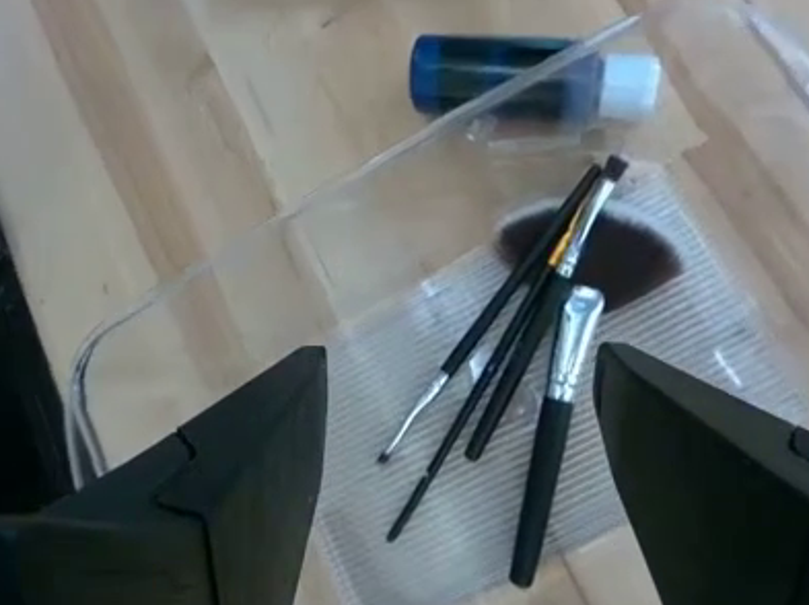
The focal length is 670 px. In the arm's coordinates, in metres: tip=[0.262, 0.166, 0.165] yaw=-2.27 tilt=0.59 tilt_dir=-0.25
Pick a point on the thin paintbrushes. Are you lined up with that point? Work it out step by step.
Thin paintbrushes: at (505, 346)
Going straight down, the gripper lands at: (555, 385)
Offset right in the image: about -0.021 m
Offset up in the image: about 0.015 m
Image right, in the arm's axes = (cos(yaw), sin(yaw)) = (cos(-2.27), sin(-2.27)) = (-0.644, -0.765)
Image up, in the arm's axes = (-sin(yaw), cos(yaw)) = (0.765, -0.644)
Move = offset right * image right + offset up * image up = -0.021 * (-0.644, -0.765) + 0.015 * (0.765, -0.644) = (0.025, 0.006) m
New position = tip + move = (0.262, 0.166) + (0.025, 0.006) = (0.287, 0.172) m
Distance to move = sqrt(0.025^2 + 0.006^2) = 0.026 m
Lined up (within 0.02 m)? 0.026 >= 0.02, so no
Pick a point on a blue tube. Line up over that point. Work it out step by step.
Blue tube: at (468, 66)
Going straight down, the gripper lands at: (555, 385)
Offset right in the image: about -0.030 m
Offset up in the image: about 0.128 m
Image right, in the arm's axes = (cos(yaw), sin(yaw)) = (cos(-2.27), sin(-2.27)) = (-0.644, -0.765)
Image up, in the arm's axes = (-sin(yaw), cos(yaw)) = (0.765, -0.644)
Move = offset right * image right + offset up * image up = -0.030 * (-0.644, -0.765) + 0.128 * (0.765, -0.644) = (0.117, -0.059) m
New position = tip + move = (0.262, 0.166) + (0.117, -0.059) = (0.379, 0.107) m
Distance to move = sqrt(0.117^2 + (-0.059)^2) = 0.131 m
Already lined up (within 0.02 m)? 0.131 >= 0.02, so no
